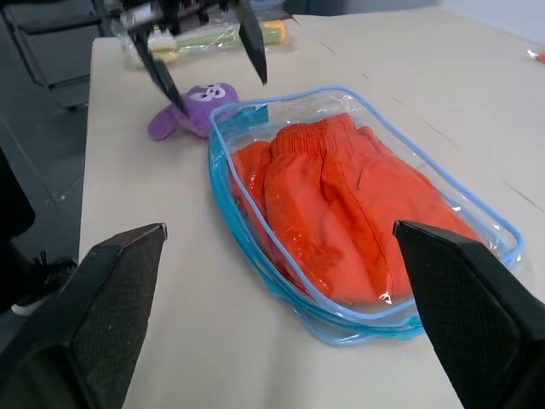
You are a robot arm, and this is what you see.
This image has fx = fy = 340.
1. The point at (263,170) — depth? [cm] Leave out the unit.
28.7
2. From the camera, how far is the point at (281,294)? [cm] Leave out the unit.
21.8
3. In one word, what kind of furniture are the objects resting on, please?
Table
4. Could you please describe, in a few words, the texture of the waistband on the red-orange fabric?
Gathered and ruched
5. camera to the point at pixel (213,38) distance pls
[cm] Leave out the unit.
54.3
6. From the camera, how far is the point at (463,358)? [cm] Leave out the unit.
6.9
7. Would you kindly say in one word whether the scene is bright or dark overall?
Bright
